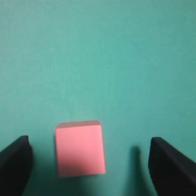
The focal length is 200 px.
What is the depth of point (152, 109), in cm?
16.0
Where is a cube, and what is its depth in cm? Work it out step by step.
Pixel: (80, 149)
Edges: (56, 150), (104, 146)
Span in pixels = √((104 - 56)² + (150 - 146)²) = 48 px
True span ≈ 3.0 cm
Depth = focal length · true span / span in pixels = 200 · 3.0 / 48 = 12.5 cm
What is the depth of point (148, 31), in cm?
16.5
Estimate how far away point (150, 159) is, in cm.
11.5
